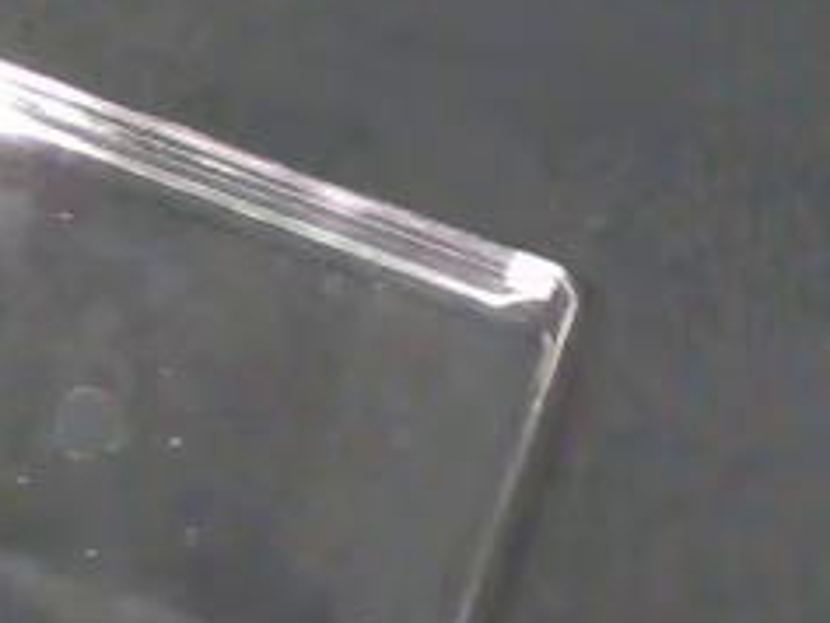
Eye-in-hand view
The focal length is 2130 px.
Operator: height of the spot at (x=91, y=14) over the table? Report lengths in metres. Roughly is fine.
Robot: ~0.00m
